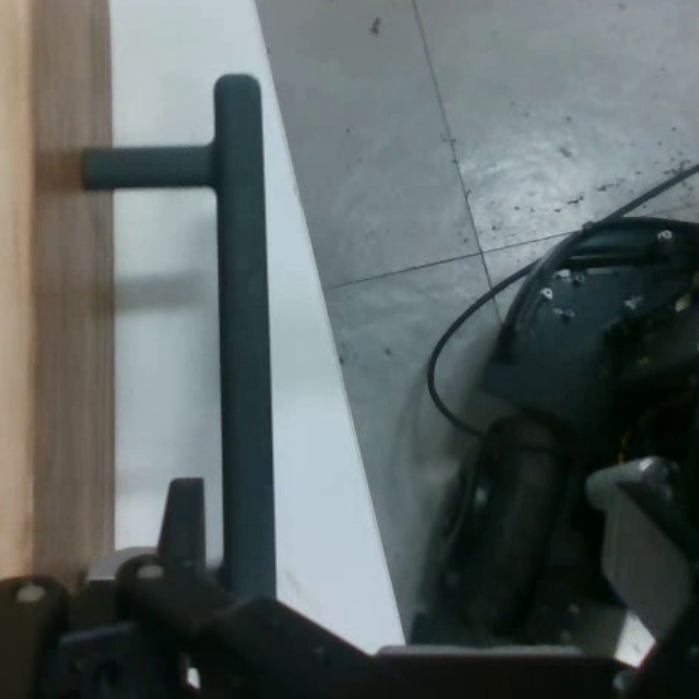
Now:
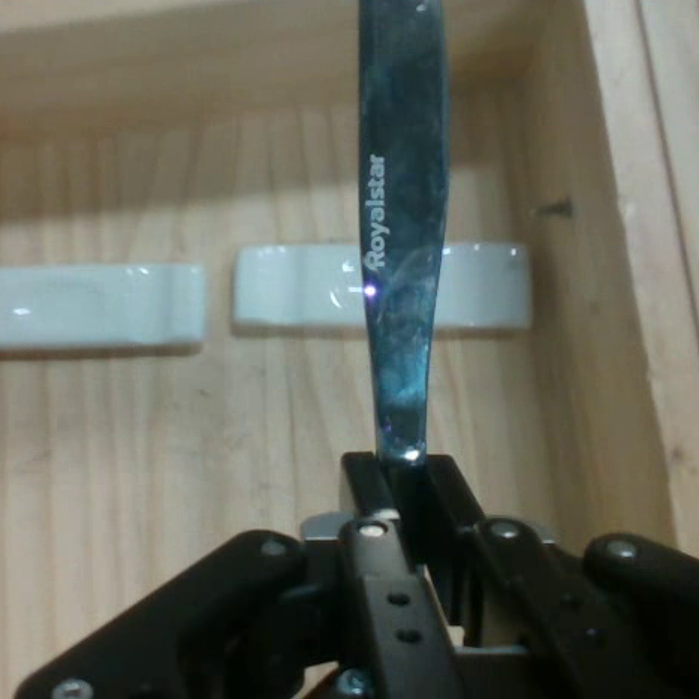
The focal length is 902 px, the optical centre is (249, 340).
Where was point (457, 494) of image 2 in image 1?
on the gripper
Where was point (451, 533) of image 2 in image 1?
on the gripper
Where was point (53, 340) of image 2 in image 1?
out of view
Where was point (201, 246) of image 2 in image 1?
out of view
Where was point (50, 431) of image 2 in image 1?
out of view
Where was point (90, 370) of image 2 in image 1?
out of view
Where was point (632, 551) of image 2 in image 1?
on the gripper
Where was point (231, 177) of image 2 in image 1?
out of view
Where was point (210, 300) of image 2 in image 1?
out of view
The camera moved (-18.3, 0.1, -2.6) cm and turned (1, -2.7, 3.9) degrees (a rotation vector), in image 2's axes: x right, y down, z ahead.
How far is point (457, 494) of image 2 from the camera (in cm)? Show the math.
Same point in image 1: it moves with the camera, so can't triangulate
Estimated depth ≈ 15.6 cm
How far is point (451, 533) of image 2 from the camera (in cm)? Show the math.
Same point in image 1: it moves with the camera, so can't triangulate
Estimated depth ≈ 14.6 cm
